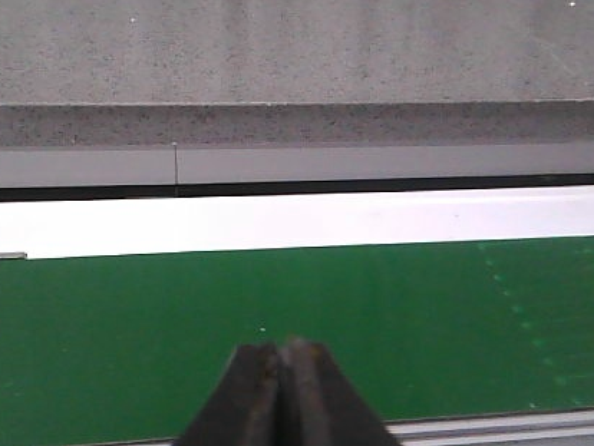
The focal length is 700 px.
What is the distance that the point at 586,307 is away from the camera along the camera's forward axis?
0.444 metres

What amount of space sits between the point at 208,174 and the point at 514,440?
0.359m

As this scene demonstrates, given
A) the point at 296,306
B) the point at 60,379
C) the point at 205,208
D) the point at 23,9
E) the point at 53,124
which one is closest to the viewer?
the point at 60,379

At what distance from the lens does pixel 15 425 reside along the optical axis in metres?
0.348

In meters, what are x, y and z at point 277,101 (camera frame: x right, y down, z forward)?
(-0.016, -0.103, 0.595)

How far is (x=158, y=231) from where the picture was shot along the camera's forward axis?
0.594 m

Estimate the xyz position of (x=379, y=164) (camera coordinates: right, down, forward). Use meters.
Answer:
(0.076, -0.054, 0.648)

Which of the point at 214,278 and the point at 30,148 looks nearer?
the point at 214,278

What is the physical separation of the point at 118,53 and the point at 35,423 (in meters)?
0.402

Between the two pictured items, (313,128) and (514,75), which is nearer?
(313,128)

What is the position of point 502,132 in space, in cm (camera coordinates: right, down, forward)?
(18.3, -8.0, 63.3)

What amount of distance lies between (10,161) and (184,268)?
242 mm

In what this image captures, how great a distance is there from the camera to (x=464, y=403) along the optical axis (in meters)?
0.376

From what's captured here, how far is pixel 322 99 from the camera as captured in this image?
60.2 cm

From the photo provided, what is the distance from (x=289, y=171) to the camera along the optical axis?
64.3 cm

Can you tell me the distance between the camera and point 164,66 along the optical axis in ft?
2.094

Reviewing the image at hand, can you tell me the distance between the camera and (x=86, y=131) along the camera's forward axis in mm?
586

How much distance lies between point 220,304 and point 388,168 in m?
0.278

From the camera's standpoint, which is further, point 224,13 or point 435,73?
point 224,13

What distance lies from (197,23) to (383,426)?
0.691 meters

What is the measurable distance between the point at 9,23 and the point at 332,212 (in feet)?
1.234

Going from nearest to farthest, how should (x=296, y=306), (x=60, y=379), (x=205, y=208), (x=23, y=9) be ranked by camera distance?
1. (x=60, y=379)
2. (x=296, y=306)
3. (x=205, y=208)
4. (x=23, y=9)

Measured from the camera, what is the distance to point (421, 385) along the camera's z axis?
1.263ft
